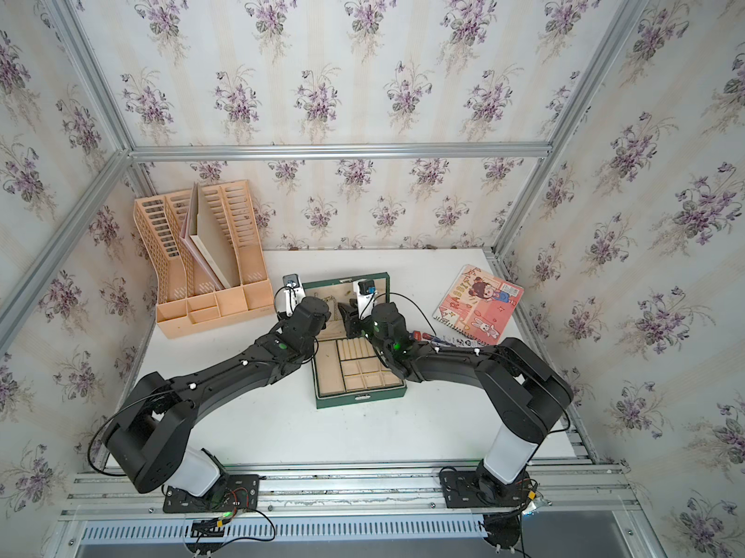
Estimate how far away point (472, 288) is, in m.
1.12
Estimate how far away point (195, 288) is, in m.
1.11
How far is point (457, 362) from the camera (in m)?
0.57
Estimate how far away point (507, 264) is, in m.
1.24
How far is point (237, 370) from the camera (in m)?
0.53
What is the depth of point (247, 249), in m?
1.21
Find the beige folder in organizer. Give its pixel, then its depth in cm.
(206, 231), 101.4 cm
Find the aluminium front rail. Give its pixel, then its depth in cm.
(378, 493), 76.0 cm
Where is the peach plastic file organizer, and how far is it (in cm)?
(199, 249), 87.7 cm
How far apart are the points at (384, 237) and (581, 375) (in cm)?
70.6
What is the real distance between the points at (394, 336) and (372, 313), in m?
0.07
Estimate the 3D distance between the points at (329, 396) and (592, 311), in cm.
70.5
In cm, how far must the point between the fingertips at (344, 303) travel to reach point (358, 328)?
10.8
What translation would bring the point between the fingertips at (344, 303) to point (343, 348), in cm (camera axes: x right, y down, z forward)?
0.0, 12.3, 1.7
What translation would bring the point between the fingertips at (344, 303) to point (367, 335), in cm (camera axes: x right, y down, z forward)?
4.7, 6.8, -11.6
